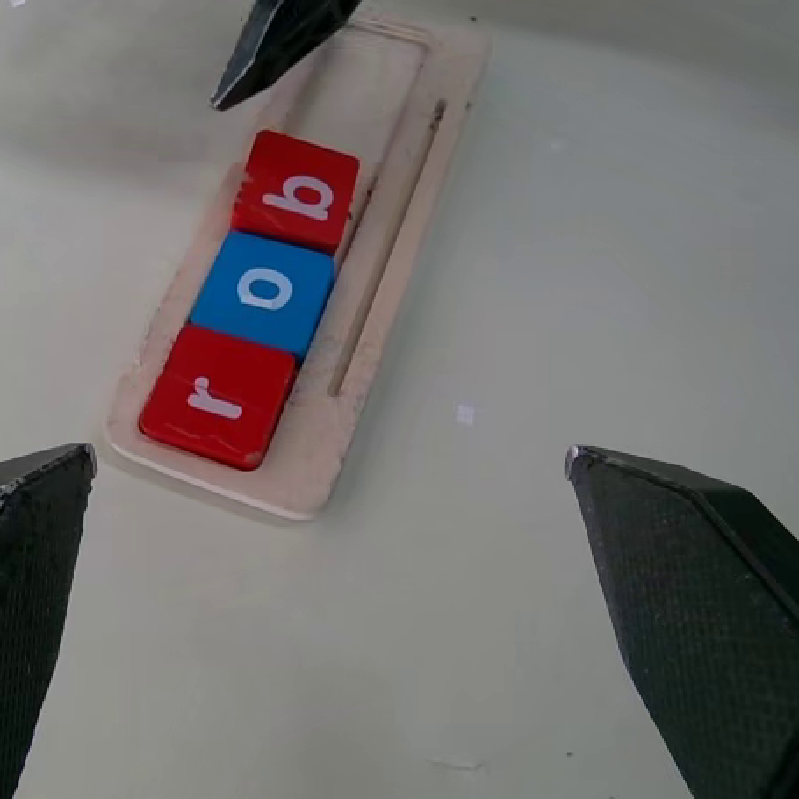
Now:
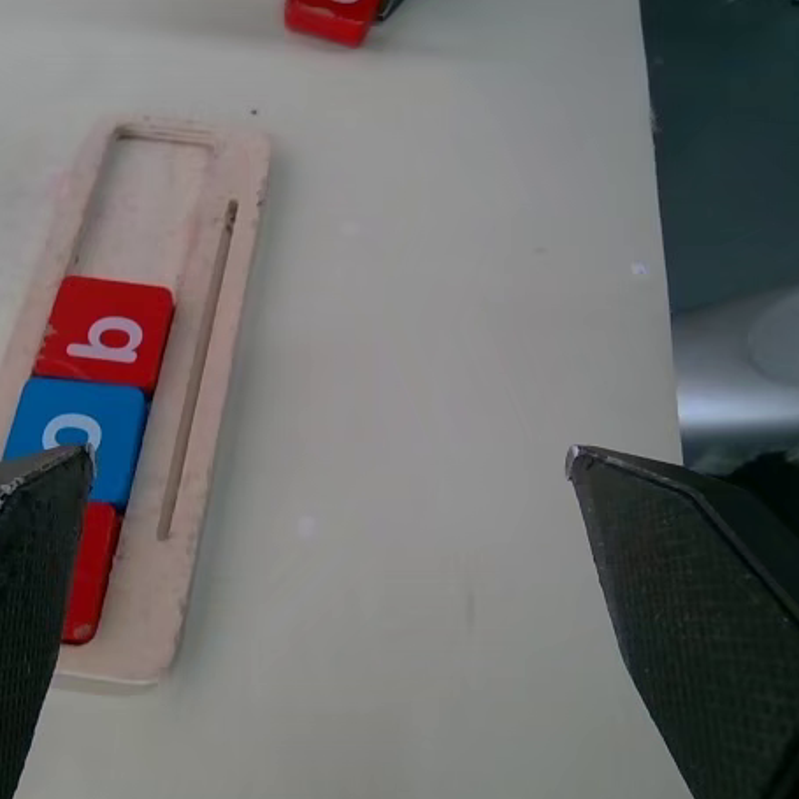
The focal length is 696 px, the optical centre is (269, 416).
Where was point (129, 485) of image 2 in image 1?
[308, 341]
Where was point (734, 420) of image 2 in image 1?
out of view
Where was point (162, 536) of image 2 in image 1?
[332, 392]
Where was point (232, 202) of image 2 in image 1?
[441, 102]
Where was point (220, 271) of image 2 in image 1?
[419, 164]
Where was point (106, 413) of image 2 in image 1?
[296, 272]
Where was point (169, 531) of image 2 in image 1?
[340, 389]
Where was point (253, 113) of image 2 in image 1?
[473, 19]
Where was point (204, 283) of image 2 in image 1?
[403, 173]
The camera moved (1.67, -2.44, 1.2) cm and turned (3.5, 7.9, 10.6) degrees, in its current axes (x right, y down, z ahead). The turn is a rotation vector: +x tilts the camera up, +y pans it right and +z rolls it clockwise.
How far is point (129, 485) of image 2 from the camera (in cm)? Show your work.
Same point in image 1: (308, 341)
Lens distortion: small
Without the rotation = (308, 341) rotated by (-3.5, -7.9, -10.6) degrees = (202, 386)
Shift in y = 386 - 485 = -99 px
Pixels from centre = 386 - 416 = -30 px
Depth = (focal length * move down - pixels from centre * move ahead) / shift = (696 * (-2.44) - (-30) * 1.2) / (-99) = (-1698.24 - (-36)) / (-99) = -1662.24 / (-99) = 16.8 cm
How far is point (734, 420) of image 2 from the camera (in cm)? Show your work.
Same point in image 1: out of view, so can't triangulate
Depth ≈ 36.4 cm
